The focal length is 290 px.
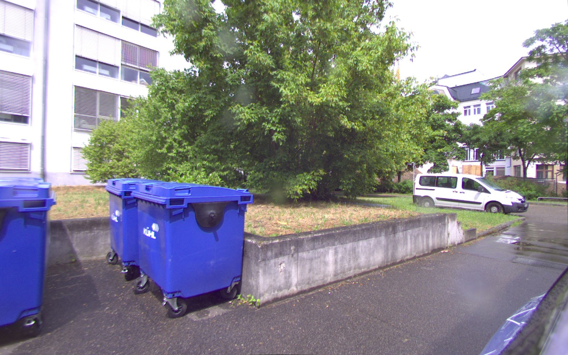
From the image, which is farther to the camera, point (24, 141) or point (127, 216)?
point (24, 141)

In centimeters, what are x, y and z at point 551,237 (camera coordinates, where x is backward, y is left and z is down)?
(-838, -774, 173)

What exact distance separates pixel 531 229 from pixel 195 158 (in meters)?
10.8

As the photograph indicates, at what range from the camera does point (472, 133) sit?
89.6 ft

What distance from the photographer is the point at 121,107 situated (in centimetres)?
843

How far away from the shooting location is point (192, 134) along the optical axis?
9.01m

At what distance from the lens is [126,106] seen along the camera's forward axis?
30.5 ft

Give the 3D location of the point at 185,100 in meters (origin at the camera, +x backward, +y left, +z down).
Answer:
(-6.65, 2.14, -1.60)

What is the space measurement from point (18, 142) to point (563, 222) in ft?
76.5

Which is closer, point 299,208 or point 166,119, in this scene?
point 299,208

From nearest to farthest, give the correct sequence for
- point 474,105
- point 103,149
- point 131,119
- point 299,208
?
1. point 299,208
2. point 131,119
3. point 103,149
4. point 474,105

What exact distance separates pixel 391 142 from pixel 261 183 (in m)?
3.71

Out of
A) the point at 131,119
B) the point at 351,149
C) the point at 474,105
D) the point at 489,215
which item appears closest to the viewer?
the point at 351,149

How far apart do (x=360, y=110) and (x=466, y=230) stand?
396cm

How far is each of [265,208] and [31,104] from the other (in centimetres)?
1443

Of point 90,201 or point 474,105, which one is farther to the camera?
point 474,105

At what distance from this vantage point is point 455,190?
14.5 m

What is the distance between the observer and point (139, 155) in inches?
356

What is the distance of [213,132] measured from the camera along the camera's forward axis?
780 centimetres

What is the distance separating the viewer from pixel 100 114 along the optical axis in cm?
1615

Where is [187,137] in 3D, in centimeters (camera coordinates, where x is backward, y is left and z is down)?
(-892, 283, -108)

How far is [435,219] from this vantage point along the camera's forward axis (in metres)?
6.22

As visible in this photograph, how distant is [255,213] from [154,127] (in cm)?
410
